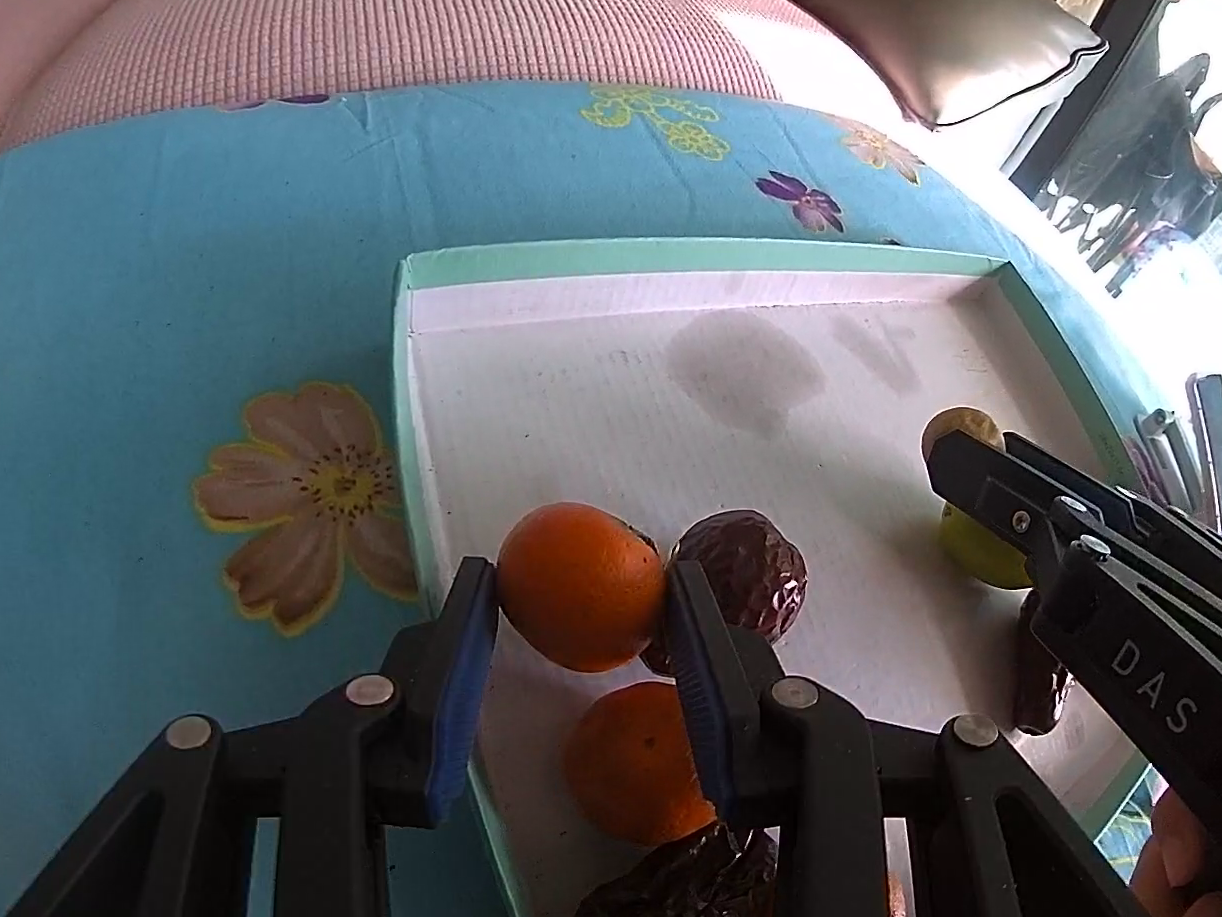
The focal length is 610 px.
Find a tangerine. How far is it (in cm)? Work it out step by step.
Position in the image: (582, 582)
Endpoints: (501, 547), (656, 625)
Span in pixels = sqrt((656 - 501)**2 + (625 - 547)**2) = 174 px
Physical span ~ 3.2 cm
Depth = focal length * physical span / span in pixels = 610 * 3.2 / 174 = 11.2 cm
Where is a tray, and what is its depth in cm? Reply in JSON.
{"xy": [660, 383], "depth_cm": 18.9}
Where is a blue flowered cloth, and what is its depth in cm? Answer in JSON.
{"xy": [82, 487], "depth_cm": 13.2}
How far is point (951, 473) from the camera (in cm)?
13.8
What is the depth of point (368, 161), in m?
0.225
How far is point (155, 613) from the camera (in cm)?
12.2
